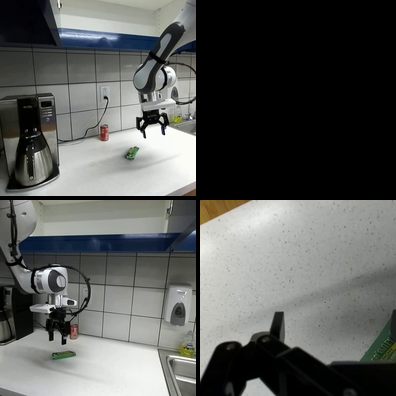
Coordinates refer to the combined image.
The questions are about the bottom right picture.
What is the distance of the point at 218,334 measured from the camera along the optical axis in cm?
34.6

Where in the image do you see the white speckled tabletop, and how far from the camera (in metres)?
[288, 262], 0.300 metres

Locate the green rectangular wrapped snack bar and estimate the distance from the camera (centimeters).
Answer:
[386, 349], 28.7 centimeters

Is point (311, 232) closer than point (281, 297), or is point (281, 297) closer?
point (311, 232)

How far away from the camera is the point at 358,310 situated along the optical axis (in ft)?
0.998

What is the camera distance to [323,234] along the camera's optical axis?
0.930 ft

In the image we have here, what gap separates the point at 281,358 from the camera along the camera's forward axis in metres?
0.091

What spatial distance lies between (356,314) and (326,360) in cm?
9.4

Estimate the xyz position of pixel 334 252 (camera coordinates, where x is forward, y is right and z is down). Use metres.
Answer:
(0.288, 0.053, -0.066)

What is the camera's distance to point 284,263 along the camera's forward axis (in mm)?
301

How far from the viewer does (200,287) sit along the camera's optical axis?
0.328 metres

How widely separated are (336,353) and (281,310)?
11.5 cm

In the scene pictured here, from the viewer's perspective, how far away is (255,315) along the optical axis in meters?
0.329

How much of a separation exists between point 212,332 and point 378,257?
0.969 feet

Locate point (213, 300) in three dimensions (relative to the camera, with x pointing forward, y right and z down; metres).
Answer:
(0.331, -0.141, 0.004)

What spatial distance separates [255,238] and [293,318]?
0.137 metres

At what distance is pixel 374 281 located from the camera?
0.291 meters

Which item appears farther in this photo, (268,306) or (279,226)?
(268,306)

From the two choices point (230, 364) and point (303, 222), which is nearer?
point (230, 364)
